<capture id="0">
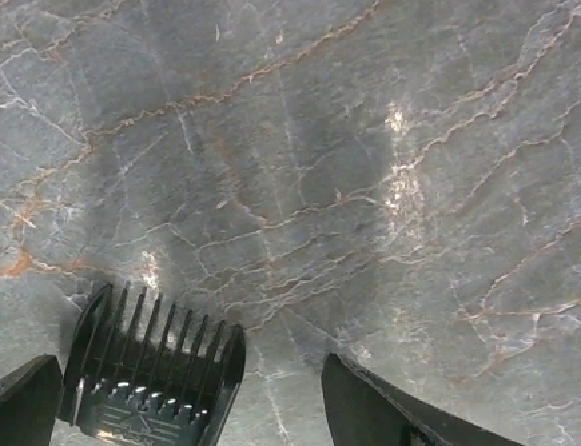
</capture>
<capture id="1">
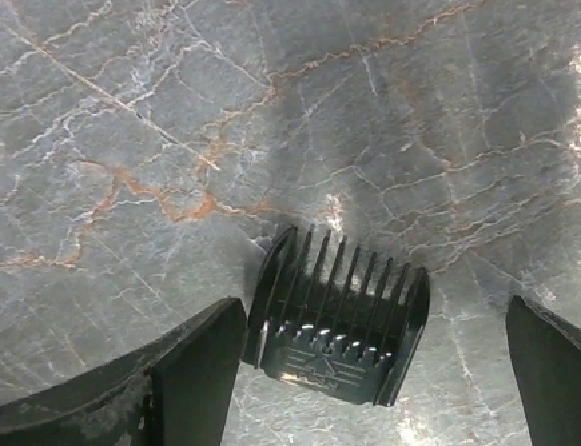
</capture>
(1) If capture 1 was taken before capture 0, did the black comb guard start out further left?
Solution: no
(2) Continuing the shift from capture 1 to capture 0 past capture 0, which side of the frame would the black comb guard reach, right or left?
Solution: left
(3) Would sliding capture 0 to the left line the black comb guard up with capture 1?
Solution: no
